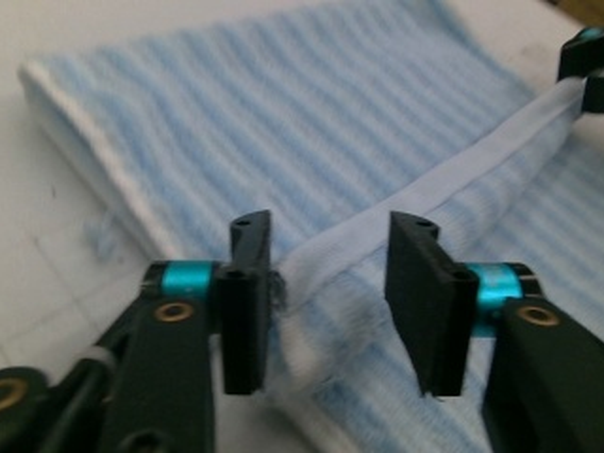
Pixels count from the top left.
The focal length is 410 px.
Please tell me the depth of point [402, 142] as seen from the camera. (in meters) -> 0.193 m
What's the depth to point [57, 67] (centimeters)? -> 13.2 cm
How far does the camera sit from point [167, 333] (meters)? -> 0.061 m
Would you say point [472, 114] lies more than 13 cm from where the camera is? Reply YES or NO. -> YES
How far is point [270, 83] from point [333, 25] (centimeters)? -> 6.6 cm
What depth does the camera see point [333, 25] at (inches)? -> 8.8 in
